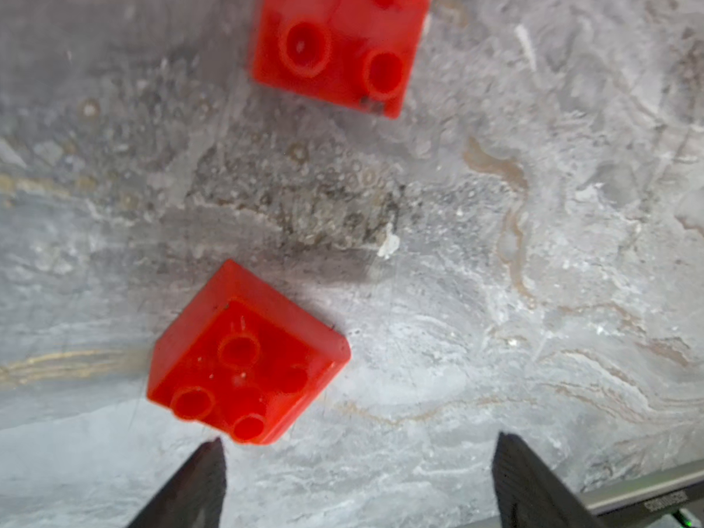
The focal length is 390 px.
is it lined up with the red lego brick @ (248, 358) within 1cm or not
Return a boolean. Answer: false
how far in front of the tool tip is the red lego brick @ (248, 358), along the approach
Tell me briefly. Answer: Approx. 1.0cm.
